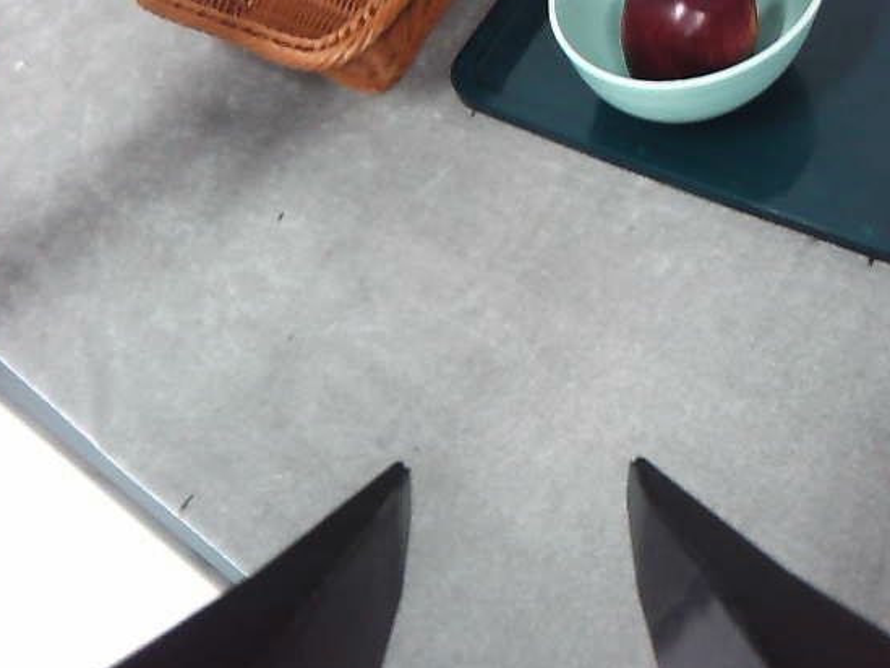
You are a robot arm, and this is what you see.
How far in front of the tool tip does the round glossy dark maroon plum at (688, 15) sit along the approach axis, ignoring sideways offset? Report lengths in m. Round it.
approximately 0.23 m

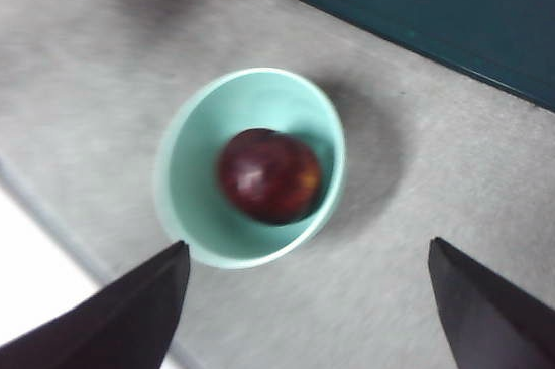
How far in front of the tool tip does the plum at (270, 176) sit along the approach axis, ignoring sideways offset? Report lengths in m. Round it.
approximately 0.13 m

